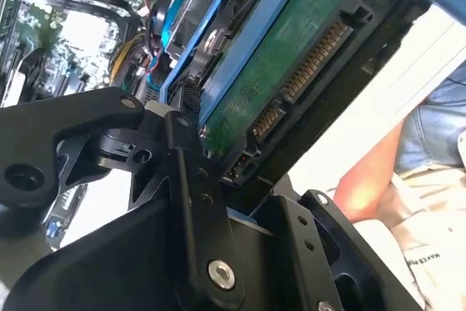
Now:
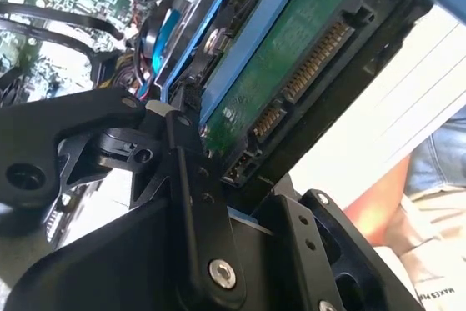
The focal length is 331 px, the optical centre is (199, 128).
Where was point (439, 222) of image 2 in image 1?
[427, 197]
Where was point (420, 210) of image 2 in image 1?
[410, 187]
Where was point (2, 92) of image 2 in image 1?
[30, 68]
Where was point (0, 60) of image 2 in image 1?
[25, 42]
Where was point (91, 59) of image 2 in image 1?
[118, 22]
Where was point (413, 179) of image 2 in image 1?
[403, 159]
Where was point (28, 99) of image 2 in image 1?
[48, 80]
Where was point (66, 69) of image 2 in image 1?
[83, 50]
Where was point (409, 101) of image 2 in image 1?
[391, 78]
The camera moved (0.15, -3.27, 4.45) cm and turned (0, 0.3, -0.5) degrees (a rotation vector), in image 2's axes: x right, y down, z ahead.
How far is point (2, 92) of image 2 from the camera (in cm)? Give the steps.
Same point in image 1: (30, 68)
Lens distortion: small
Without the rotation = (30, 68) rotated by (0, -0.3, 0.5) degrees = (28, 66)
Parallax in x = 28 - 2 = 26 px
Pixels from centre = 28 - 199 = -171 px
Depth = (focal length · move right - pixels from centre · move ahead) / parallax = (331 · 0.15 - (-171) · 4.45) / 26 = (49.65 - (-760.95)) / 26 = 810.6 / 26 = 31.2 cm
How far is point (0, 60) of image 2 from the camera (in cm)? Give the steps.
Same point in image 1: (25, 42)
Lens distortion: small
Without the rotation = (25, 42) rotated by (0, -0.3, 0.5) degrees = (24, 40)
Parallax in x = 24 - 0 = 24 px
Pixels from centre = 24 - 199 = -175 px
Depth = (focal length · move right - pixels from centre · move ahead) / parallax = (331 · 0.15 - (-175) · 4.45) / 24 = (49.65 - (-778.75)) / 24 = 828.4 / 24 = 34.5 cm
